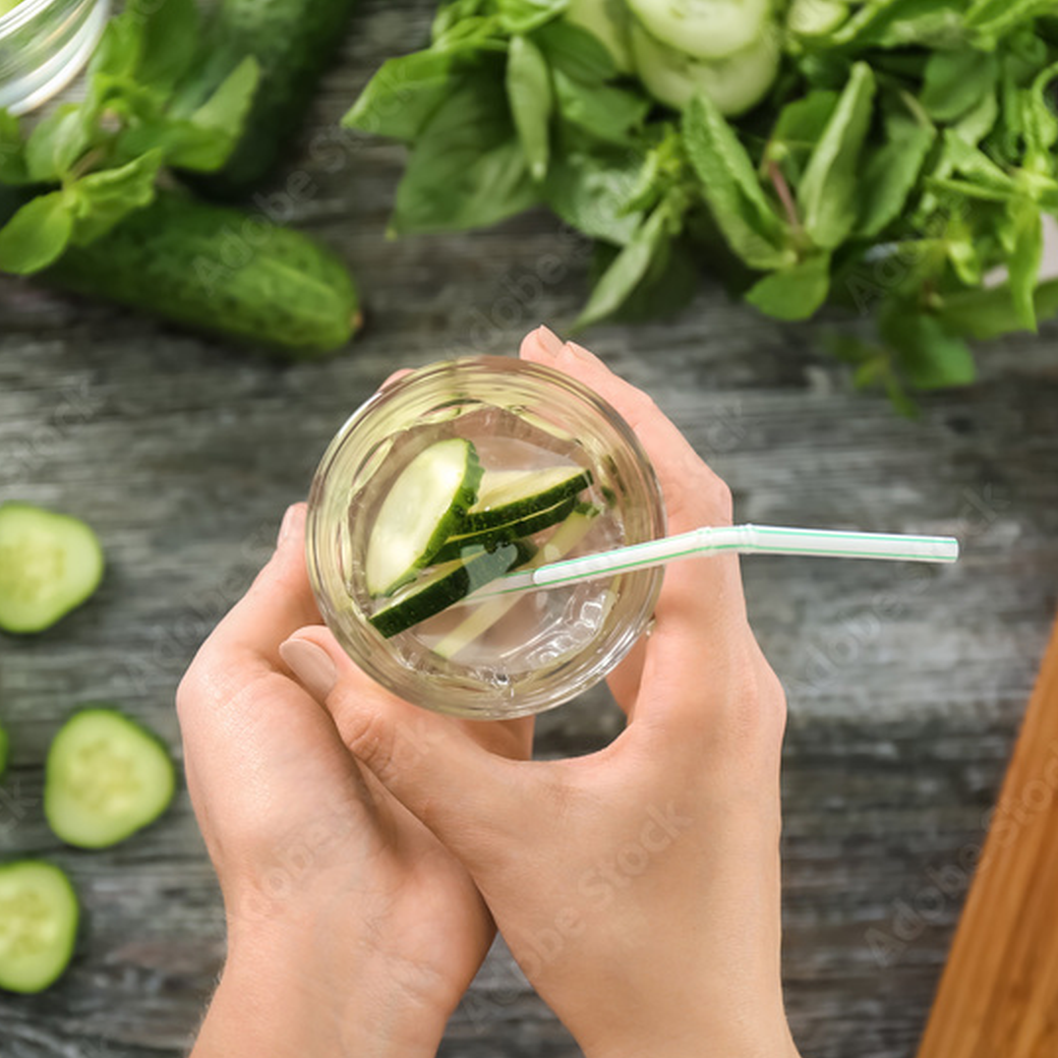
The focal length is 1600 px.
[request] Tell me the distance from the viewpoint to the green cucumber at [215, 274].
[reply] approximately 48.7cm
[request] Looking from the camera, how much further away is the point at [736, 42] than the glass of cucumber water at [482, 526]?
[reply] approximately 9.9cm
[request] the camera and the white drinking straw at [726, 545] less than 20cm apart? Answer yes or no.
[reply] no
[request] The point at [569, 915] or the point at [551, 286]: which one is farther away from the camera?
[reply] the point at [551, 286]
